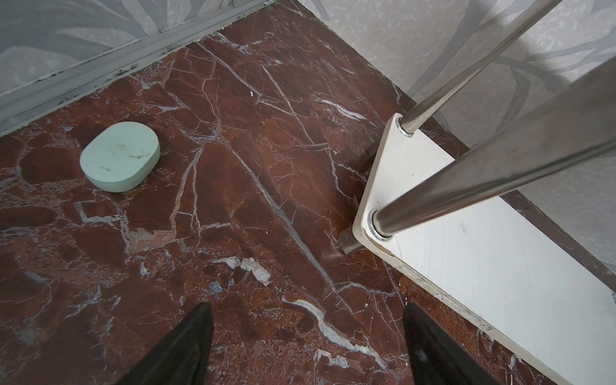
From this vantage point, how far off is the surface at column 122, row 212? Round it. Maybe 0.19 m.
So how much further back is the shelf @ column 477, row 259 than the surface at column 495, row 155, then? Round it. 0.13 m farther.
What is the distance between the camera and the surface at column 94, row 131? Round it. That's 0.21 m.
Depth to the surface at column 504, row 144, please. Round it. The camera is 0.13 m from the surface at column 504, row 144.
